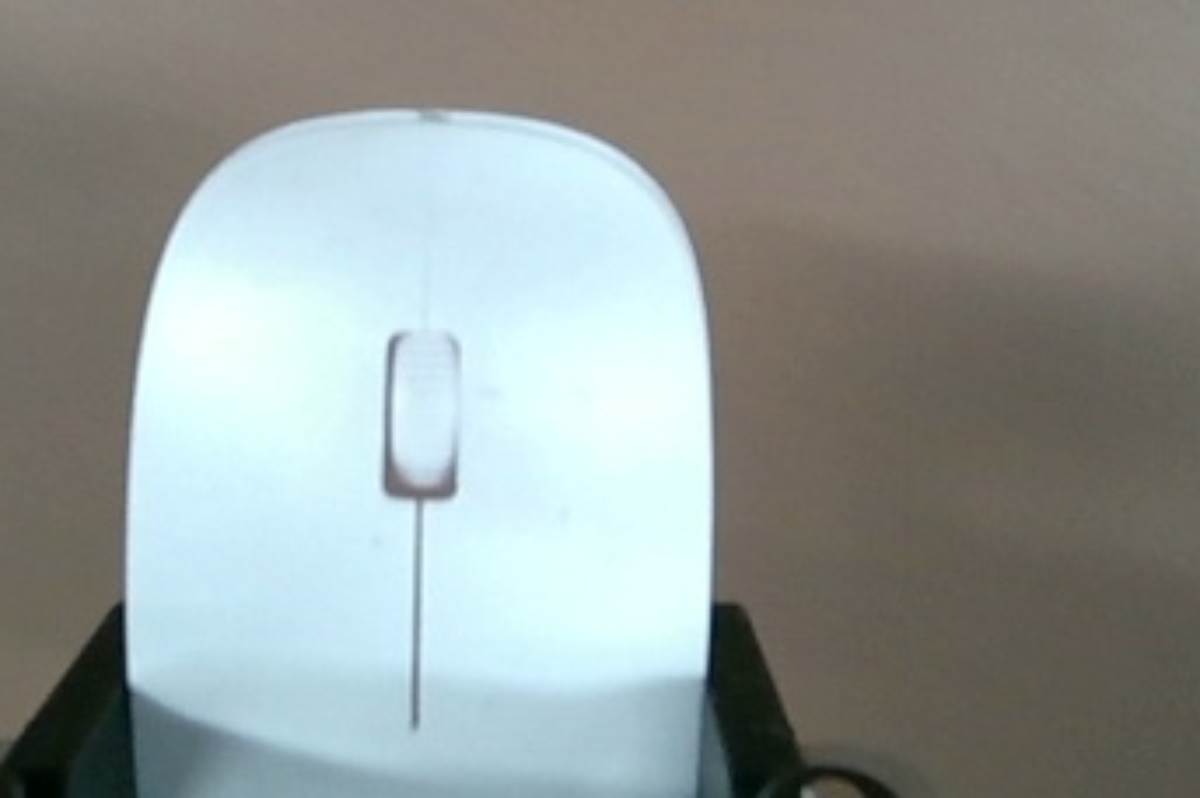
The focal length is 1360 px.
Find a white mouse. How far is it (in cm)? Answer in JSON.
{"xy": [418, 442], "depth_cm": 12.7}
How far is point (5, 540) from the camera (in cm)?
28.1
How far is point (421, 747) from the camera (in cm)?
12.9
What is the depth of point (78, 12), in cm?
27.2
